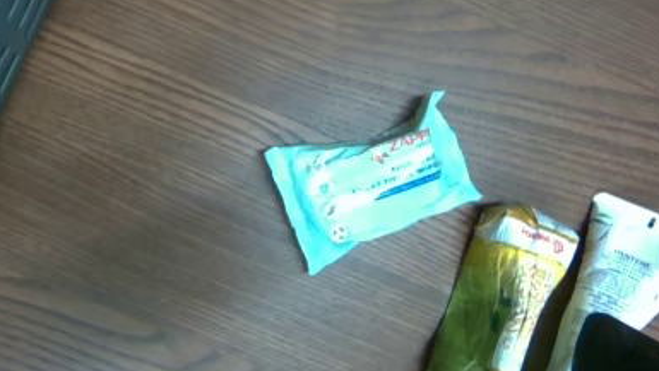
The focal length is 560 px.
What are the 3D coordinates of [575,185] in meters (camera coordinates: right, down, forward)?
(0.175, -0.001, 0.417)

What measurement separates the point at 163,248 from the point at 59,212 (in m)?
0.072

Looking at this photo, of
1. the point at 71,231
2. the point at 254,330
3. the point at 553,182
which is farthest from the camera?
the point at 553,182

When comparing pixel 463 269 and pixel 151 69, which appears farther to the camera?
pixel 463 269

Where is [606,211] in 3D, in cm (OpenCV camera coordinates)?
(19.2, 1.7, 41.0)

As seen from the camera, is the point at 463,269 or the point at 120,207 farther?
the point at 463,269

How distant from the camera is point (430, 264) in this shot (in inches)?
15.60

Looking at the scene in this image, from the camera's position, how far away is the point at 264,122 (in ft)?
1.221

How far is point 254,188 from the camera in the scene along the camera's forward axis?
372 mm

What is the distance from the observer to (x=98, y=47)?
350 millimetres

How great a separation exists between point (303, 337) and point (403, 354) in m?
0.070

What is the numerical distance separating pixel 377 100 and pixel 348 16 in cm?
6.2

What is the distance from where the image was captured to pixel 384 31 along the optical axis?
0.387m

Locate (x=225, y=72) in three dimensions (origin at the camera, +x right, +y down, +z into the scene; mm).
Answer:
(-71, -76, 366)

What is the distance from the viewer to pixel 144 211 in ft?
1.175

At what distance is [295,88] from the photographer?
376mm

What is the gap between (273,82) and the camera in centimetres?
37.3

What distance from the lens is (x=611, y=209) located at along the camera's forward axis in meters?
0.409

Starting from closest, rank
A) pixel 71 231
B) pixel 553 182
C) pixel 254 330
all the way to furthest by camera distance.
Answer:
pixel 71 231 → pixel 254 330 → pixel 553 182

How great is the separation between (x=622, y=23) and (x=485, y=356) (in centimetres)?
26.2

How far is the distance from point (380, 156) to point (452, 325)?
126 millimetres

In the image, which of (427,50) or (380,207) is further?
(427,50)

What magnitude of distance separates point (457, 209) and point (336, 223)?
0.310ft
